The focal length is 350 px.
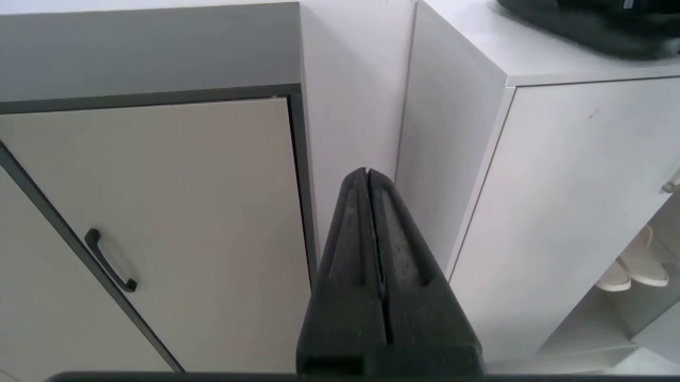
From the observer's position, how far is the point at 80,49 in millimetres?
340

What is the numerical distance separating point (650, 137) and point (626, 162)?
31 millimetres

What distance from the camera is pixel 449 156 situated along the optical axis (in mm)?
405

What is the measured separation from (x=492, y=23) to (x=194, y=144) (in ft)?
1.066

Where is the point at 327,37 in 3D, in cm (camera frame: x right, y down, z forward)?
(-1.2, -22.2, 49.9)

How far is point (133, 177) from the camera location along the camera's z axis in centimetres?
31.0

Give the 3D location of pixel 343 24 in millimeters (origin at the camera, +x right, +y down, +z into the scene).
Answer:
(10, -236, 489)

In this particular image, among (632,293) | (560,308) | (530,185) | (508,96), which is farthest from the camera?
(632,293)

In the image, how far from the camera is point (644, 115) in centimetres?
31.0

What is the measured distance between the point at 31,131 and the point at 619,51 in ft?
1.558

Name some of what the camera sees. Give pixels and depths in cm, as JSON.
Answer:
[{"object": "white slippers", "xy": [635, 268], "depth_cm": 58.9}]

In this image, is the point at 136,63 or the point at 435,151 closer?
the point at 136,63

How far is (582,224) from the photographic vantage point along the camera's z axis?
1.353ft

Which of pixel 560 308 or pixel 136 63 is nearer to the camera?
pixel 136 63

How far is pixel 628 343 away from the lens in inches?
28.17

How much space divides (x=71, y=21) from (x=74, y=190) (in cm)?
23.1

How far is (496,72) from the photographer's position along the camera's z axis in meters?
0.289

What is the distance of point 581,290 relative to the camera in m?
0.529
